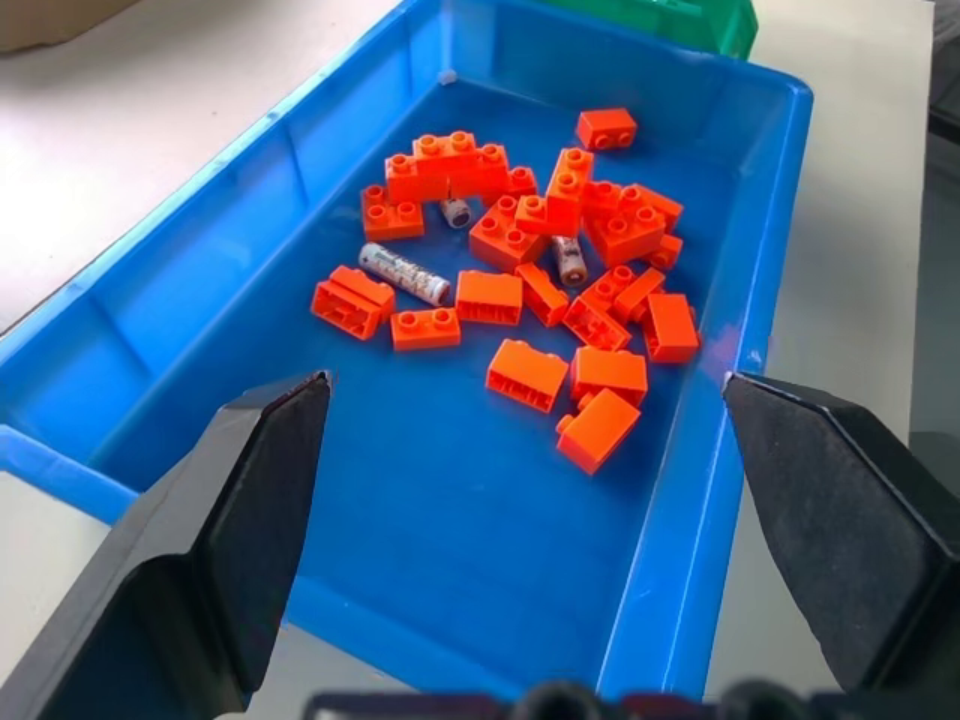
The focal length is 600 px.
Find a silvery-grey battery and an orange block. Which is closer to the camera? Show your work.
Silvery-grey battery: at (384, 263), depth ≈ 27.0 cm
Orange block: at (525, 374), depth ≈ 23.8 cm
Depths: 23.8 < 27.0
Closer to the camera: orange block
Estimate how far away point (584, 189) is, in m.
0.269
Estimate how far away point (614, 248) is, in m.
0.274
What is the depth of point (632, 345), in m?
0.263
